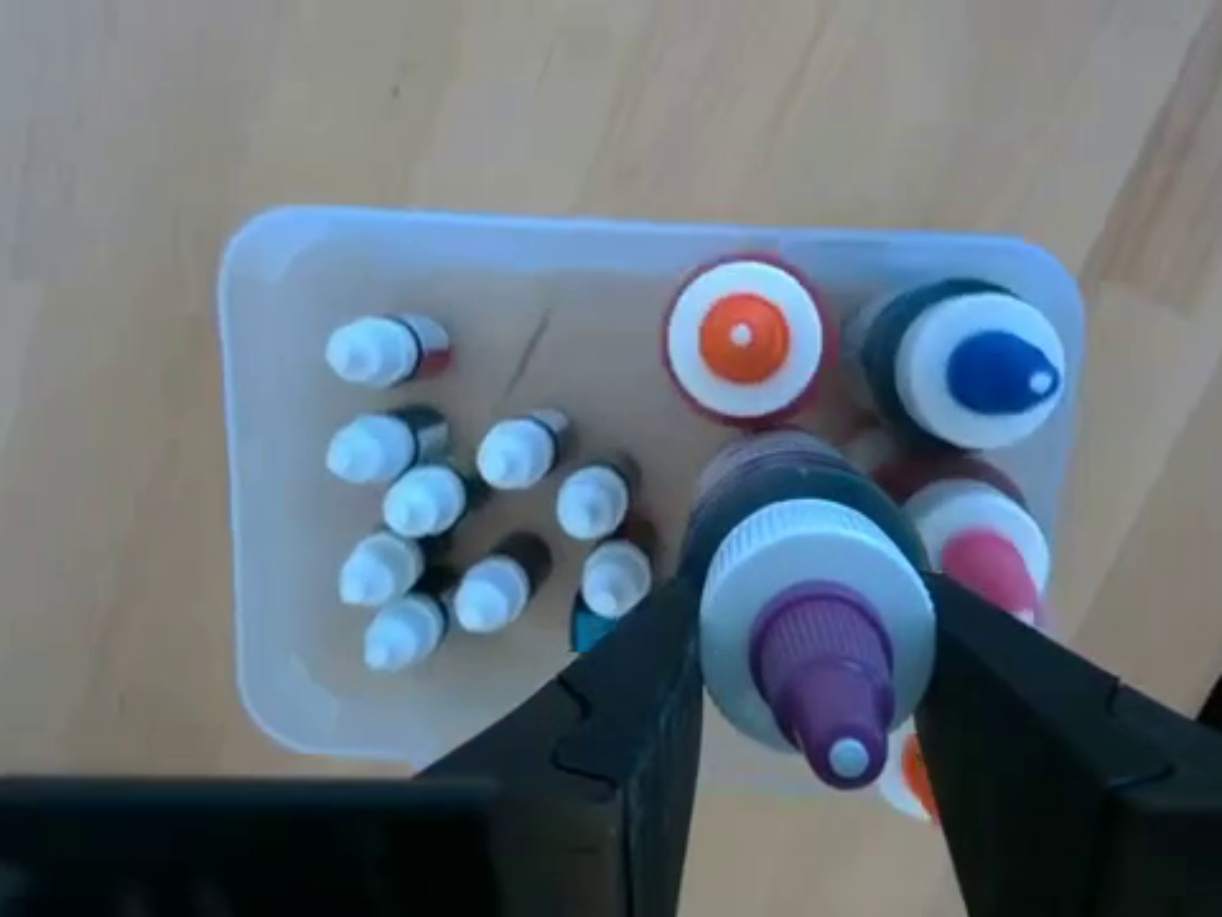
### From end to end, how long is the purple-tipped bottle seen at 813,625? I need it in m.
0.020 m

### narrower than 0.03 m, the purple-tipped bottle seen at 813,625? Write 1 for yes and 0 for no.
1

### Out of the purple-tipped bottle seen at 813,625 and the orange-tipped bottle seen at 747,337, which one is the farther away?
The orange-tipped bottle

